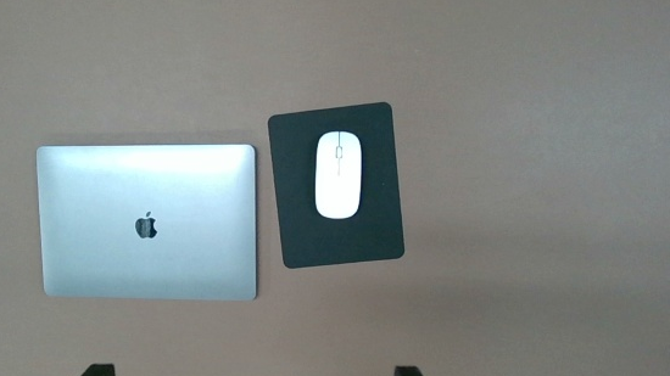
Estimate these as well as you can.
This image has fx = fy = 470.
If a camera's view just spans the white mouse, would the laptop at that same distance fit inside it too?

no

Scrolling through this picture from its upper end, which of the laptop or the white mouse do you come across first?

the white mouse

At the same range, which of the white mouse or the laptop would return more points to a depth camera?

the laptop

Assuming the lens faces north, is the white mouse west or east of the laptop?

east

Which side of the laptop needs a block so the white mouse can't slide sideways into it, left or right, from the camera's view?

right

